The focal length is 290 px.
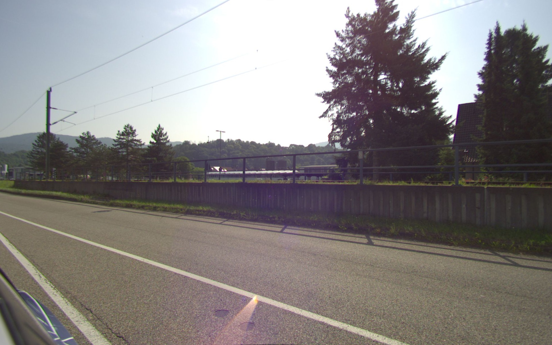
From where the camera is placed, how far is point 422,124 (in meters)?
22.7

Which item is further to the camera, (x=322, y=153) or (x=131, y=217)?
(x=131, y=217)

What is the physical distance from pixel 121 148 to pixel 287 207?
54461 mm

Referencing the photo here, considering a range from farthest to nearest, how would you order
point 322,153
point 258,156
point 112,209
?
point 112,209 > point 258,156 > point 322,153

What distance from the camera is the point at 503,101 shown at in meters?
23.7

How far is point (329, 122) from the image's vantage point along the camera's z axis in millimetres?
27947

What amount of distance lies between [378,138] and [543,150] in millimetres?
11362

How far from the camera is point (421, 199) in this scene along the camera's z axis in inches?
283

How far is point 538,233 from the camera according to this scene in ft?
18.4

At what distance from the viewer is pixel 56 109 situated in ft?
97.6

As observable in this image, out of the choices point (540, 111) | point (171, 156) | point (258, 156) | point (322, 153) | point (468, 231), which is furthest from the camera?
point (171, 156)

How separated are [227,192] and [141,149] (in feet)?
178

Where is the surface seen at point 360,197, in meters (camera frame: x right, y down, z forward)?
(2.52, 0.73, 8.18)

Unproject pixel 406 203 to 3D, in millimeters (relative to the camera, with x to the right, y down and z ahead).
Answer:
(3492, 810, 7415)

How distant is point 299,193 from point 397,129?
53.2 ft

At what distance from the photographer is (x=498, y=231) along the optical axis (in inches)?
232

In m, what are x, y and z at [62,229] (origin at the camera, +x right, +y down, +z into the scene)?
(-6.08, 1.63, 8.32)

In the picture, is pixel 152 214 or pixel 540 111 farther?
pixel 540 111

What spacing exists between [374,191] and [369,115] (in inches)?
674

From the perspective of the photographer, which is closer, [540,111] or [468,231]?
[468,231]

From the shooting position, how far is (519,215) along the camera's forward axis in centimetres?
607

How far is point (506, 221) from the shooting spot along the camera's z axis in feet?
20.3

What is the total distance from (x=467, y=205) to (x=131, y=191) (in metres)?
16.0
